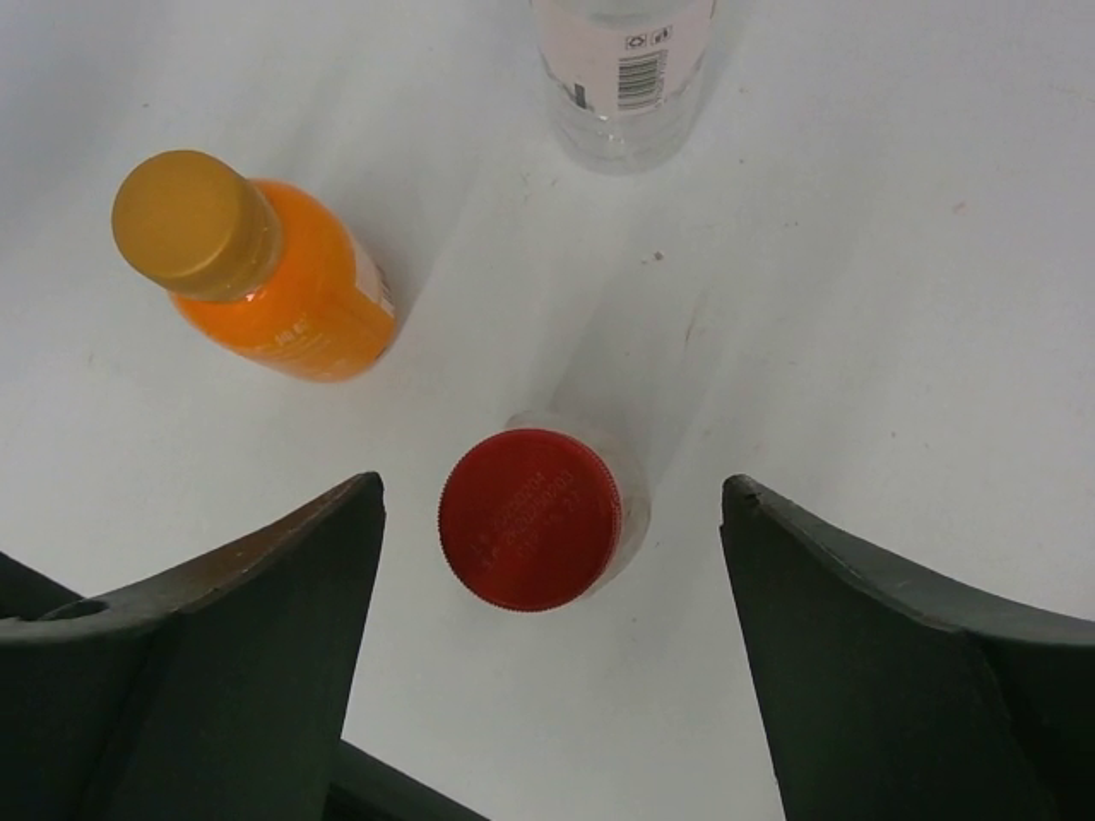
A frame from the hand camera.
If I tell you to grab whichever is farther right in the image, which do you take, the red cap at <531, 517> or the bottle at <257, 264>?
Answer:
The red cap
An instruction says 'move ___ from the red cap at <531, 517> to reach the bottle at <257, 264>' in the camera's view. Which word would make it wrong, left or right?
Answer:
Right
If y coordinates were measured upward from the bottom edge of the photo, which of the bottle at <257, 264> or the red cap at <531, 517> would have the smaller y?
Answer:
The red cap
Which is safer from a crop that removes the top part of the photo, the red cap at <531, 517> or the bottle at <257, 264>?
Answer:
The red cap
